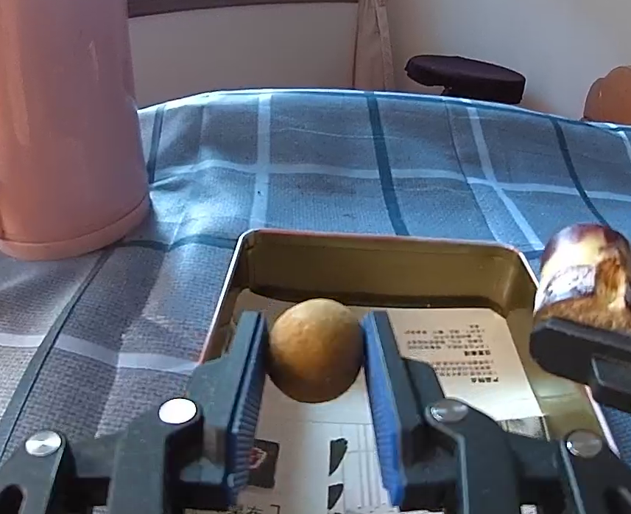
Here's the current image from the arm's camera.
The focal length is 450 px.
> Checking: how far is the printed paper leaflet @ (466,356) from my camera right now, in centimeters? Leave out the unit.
22.3
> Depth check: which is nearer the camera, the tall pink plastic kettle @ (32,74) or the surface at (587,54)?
tall pink plastic kettle @ (32,74)
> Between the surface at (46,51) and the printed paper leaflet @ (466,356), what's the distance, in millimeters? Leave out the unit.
300
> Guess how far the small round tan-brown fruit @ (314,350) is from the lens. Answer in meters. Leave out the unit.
0.108
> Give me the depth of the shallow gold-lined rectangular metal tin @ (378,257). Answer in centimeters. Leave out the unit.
23.8
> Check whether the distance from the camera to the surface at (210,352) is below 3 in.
no
